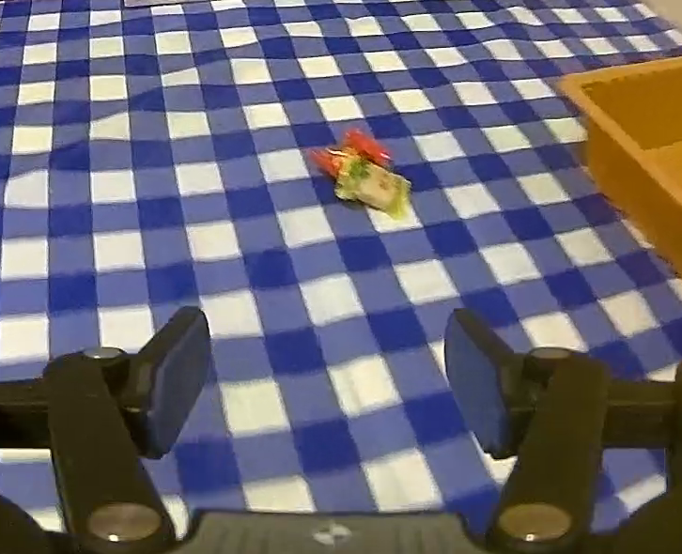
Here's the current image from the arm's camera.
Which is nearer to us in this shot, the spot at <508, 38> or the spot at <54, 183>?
The spot at <54, 183>
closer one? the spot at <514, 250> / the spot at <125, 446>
The spot at <125, 446>
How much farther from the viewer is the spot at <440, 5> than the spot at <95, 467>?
54.2cm
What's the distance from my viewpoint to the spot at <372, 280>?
39.1cm
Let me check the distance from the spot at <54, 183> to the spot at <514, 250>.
28.6cm
